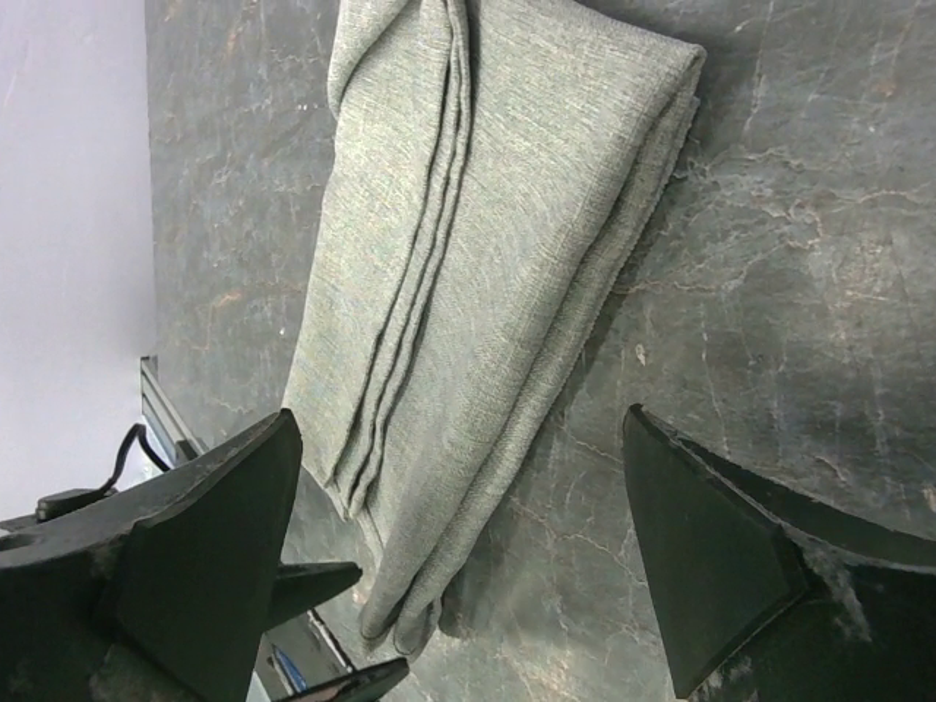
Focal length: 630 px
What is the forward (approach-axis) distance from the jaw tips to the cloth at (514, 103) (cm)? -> 9.7 cm
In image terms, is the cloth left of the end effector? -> no
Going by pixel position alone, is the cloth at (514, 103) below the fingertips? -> no
